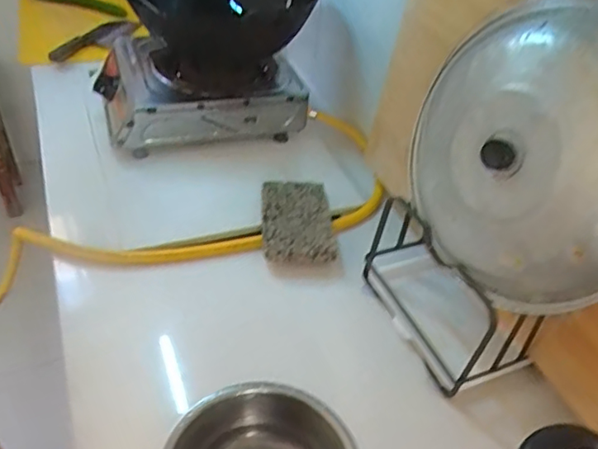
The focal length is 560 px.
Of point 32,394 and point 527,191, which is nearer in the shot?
point 527,191

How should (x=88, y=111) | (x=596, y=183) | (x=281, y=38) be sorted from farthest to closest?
(x=88, y=111), (x=281, y=38), (x=596, y=183)

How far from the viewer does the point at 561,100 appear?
21.45 inches

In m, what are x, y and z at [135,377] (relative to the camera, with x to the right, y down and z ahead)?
(-0.259, 0.243, 0.882)

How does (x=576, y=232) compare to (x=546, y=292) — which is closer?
(x=576, y=232)

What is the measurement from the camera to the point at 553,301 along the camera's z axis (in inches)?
23.31

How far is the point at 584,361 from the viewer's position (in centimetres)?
65.0

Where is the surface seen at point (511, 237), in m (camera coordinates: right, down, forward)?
(0.219, 0.013, 0.572)

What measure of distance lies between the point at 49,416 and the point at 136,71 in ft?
3.68

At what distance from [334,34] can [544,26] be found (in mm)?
797

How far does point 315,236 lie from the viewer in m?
0.87

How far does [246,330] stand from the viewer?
2.850ft

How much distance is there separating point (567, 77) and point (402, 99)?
39.0 centimetres

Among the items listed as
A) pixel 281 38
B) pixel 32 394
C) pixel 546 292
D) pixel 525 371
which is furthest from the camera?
pixel 32 394

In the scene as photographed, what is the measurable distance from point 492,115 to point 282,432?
0.42 m

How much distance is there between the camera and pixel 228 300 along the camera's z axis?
0.86m

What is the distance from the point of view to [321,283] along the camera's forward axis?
85.5cm

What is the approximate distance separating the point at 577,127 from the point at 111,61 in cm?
95.0

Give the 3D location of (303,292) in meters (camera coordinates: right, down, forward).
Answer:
(0.007, 0.105, 0.857)

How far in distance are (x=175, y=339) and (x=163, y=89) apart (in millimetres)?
453

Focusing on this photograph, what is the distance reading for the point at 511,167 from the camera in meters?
0.58

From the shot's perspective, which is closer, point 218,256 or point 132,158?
point 218,256

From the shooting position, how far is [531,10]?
604 mm
